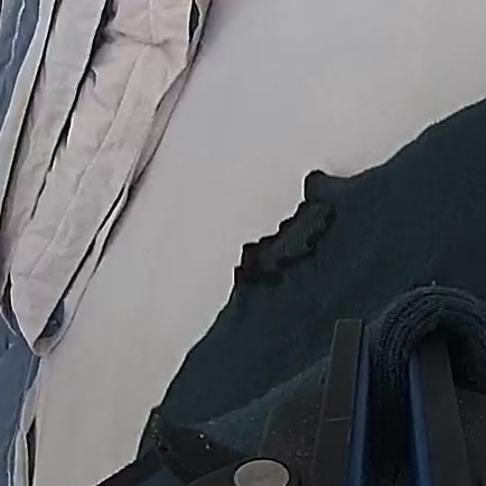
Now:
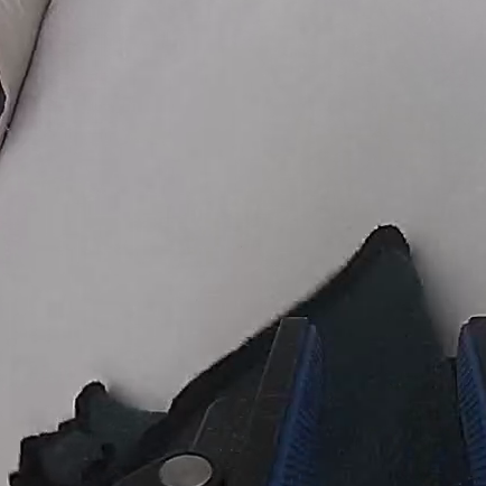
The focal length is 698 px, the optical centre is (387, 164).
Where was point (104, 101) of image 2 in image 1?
out of view
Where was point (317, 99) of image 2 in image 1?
out of view
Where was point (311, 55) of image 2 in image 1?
out of view
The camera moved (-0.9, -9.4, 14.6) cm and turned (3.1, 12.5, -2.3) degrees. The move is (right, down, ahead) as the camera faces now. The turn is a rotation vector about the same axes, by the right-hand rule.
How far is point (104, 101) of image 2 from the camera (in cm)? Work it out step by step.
Match in image 1: out of view, so can't triangulate
Estimated depth ≈ 47.1 cm
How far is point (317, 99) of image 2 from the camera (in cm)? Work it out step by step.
Match in image 1: out of view, so can't triangulate
Estimated depth ≈ 28.2 cm
